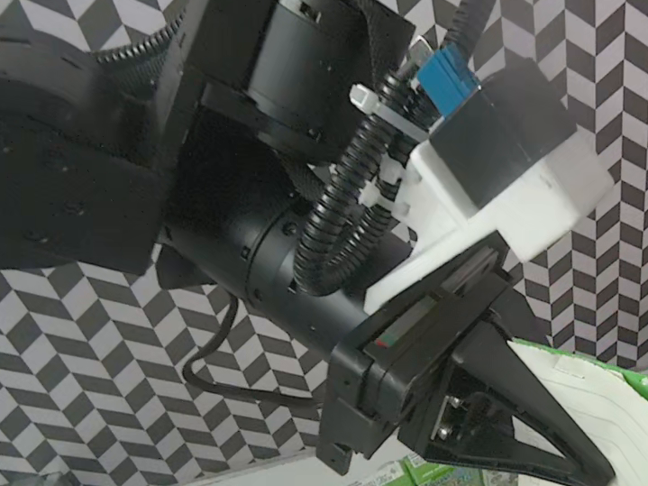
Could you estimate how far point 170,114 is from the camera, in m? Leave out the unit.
0.227
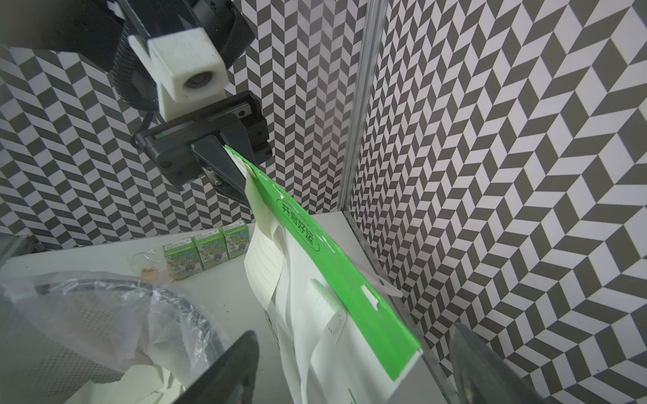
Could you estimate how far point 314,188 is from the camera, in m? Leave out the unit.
0.706
